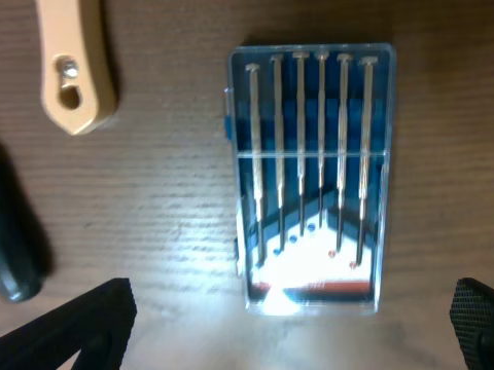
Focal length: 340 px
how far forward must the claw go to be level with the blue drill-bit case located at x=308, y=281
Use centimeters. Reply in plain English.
Moving straight along its axis, the tool tip reaches the level of the blue drill-bit case located at x=308, y=281 after 7.2 cm.
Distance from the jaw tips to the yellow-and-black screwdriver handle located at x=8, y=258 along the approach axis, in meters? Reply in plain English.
Looking down the gripper's axis, the fingertips are behind the yellow-and-black screwdriver handle located at x=8, y=258 by 0.064 m.
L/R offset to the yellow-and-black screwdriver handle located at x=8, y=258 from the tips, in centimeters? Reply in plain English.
The lateral move that lines the hand up with the yellow-and-black screwdriver handle located at x=8, y=258 is 14.3 cm left.
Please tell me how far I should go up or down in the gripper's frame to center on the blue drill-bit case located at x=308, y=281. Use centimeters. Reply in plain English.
In the end effector's frame, the vertical correction needed to align with the blue drill-bit case located at x=308, y=281 is 5.3 cm down.
